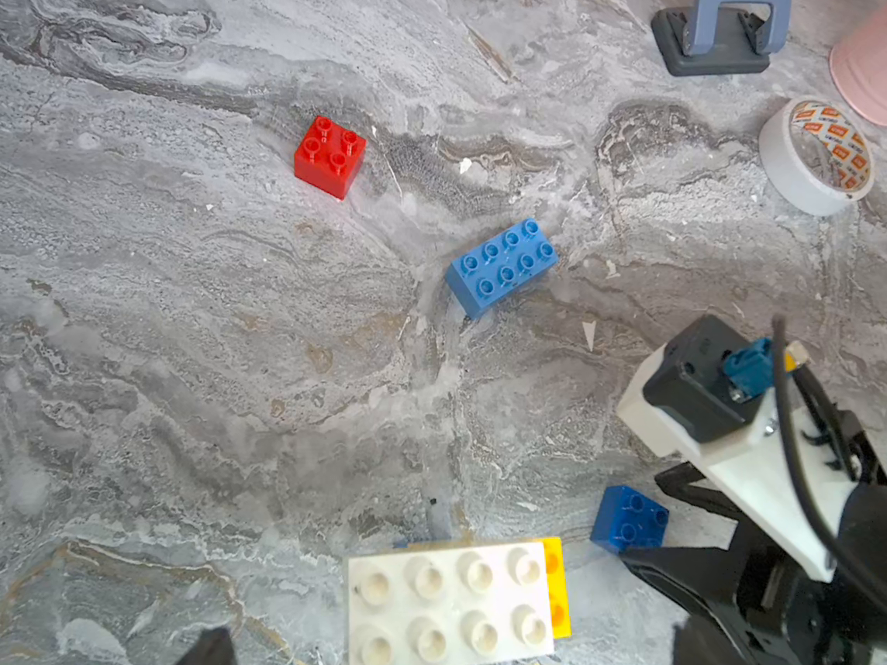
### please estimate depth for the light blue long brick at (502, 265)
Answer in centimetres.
31cm.

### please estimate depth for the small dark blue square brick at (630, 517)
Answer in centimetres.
28cm.

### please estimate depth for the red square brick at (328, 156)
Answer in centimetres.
30cm.

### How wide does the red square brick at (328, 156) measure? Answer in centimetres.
3cm.

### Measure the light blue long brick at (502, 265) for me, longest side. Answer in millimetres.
66mm.

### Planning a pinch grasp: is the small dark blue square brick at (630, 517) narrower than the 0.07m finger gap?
Yes.

